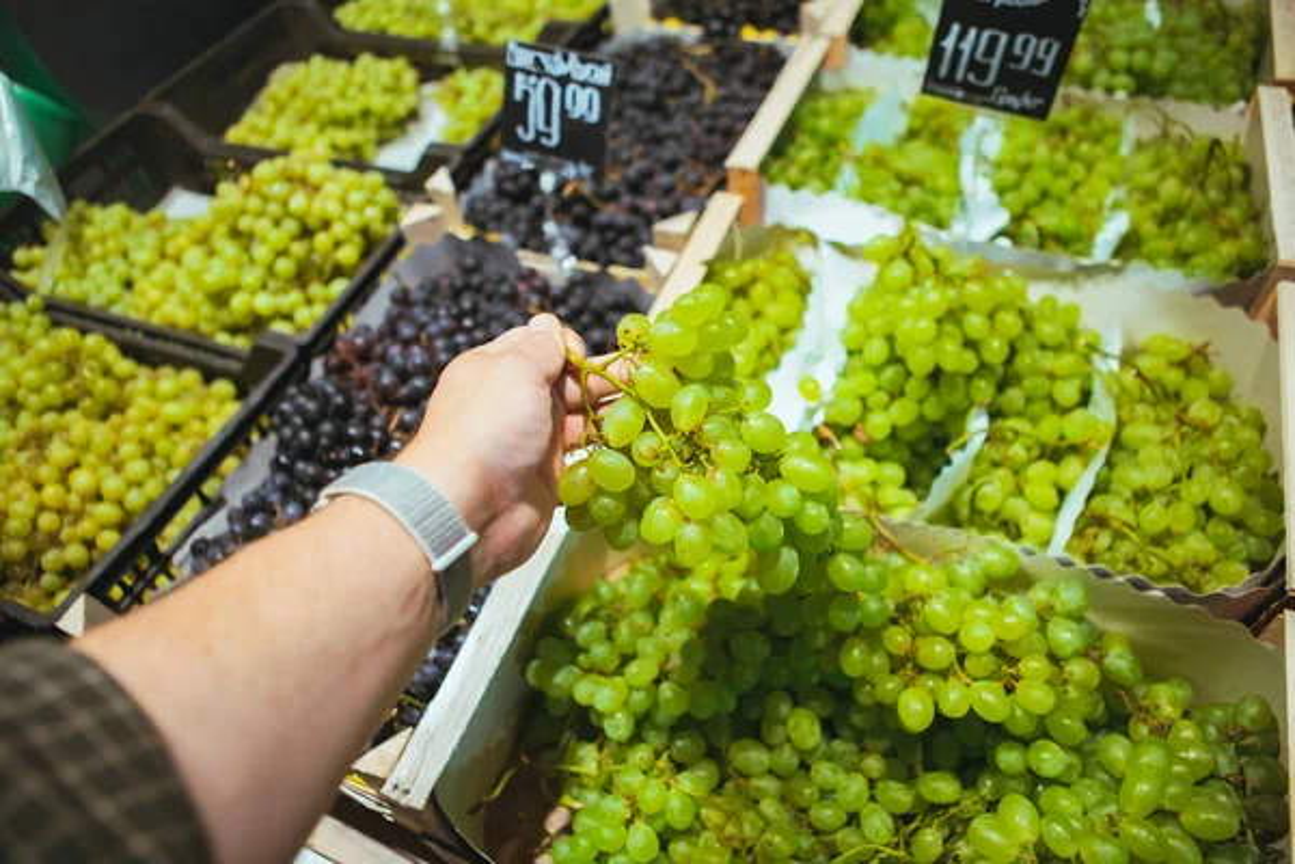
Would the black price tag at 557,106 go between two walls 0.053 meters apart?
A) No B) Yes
A
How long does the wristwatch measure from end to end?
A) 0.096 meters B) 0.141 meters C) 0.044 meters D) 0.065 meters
D
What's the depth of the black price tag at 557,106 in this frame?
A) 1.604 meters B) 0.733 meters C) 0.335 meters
B
